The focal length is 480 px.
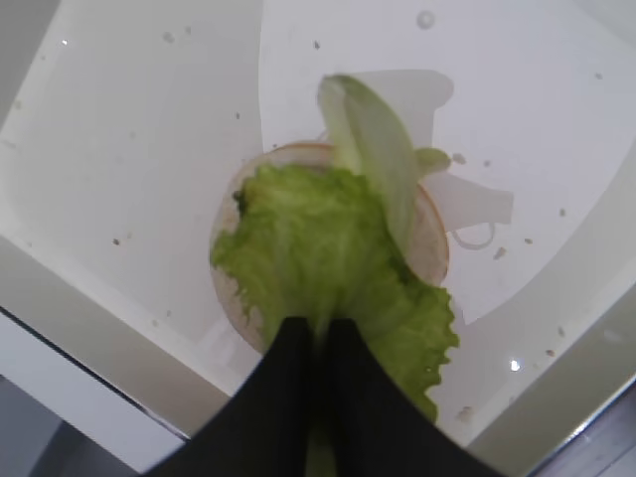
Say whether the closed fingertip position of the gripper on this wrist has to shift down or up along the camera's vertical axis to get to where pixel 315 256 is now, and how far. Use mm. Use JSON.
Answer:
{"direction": "up", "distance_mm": 24}

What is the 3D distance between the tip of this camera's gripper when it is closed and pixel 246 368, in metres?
0.104

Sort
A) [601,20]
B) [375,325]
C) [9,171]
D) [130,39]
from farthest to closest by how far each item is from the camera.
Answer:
[9,171] → [130,39] → [601,20] → [375,325]

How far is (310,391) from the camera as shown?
0.084m

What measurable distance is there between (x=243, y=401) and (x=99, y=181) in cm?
15.1

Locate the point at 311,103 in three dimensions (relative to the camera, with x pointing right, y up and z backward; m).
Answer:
(-0.003, 0.044, -0.180)

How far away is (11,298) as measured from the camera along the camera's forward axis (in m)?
0.200

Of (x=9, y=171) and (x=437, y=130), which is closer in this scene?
(x=437, y=130)

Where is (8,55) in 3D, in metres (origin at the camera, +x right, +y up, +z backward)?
(-0.121, 0.065, -0.189)

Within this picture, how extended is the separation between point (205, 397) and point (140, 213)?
0.085 m

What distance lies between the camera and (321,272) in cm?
13.1

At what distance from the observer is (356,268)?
0.438 feet

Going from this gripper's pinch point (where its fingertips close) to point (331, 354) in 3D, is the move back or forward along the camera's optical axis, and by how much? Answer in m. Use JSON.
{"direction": "back", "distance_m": 0.021}

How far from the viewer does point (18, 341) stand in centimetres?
23.1

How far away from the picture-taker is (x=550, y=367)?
19.1 centimetres

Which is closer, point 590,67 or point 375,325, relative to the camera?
point 375,325

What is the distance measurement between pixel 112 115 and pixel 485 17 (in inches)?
5.64

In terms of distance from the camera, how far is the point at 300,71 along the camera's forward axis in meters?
0.178

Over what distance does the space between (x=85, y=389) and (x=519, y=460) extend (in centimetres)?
19.3

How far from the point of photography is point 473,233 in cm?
18.3

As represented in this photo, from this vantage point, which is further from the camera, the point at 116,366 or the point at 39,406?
the point at 39,406

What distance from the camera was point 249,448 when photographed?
0.220ft

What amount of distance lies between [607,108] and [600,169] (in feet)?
0.068

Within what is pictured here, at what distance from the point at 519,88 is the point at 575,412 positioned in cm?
11.7

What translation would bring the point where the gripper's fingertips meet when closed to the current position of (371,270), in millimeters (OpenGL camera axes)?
(14, 20, -18)

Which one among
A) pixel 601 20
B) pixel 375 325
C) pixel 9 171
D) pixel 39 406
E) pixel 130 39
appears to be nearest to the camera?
pixel 375 325

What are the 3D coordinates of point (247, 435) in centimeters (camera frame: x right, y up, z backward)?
(-1.1, -3.1, -7.0)
